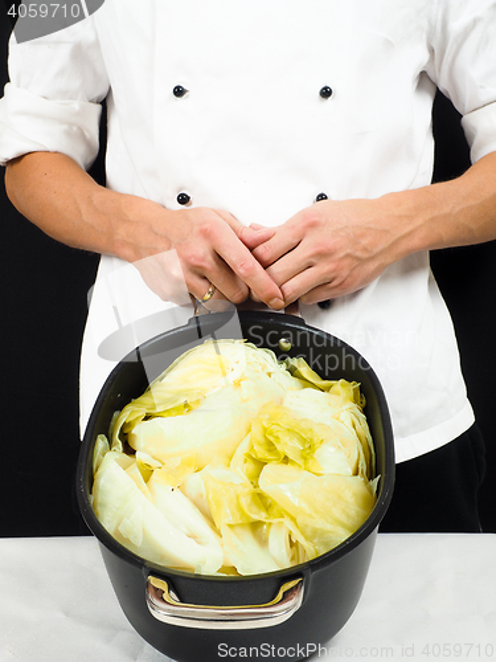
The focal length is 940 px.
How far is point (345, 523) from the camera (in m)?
0.762
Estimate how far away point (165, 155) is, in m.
1.004
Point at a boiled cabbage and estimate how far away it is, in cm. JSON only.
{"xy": [236, 462], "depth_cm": 80.1}
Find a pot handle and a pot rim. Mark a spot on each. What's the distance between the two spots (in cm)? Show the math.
Pot handle: at (222, 614), depth ≈ 68.7 cm
Pot rim: at (259, 576), depth ≈ 67.9 cm
Offset across the image ≈ 4.0 cm
Depth offset = 68.7 − 67.9 = 0.8 cm
Total distance = √(offset across the image² + depth offset²) = √(4.0² + 0.8²) = 4.1 cm
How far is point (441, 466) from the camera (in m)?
1.170
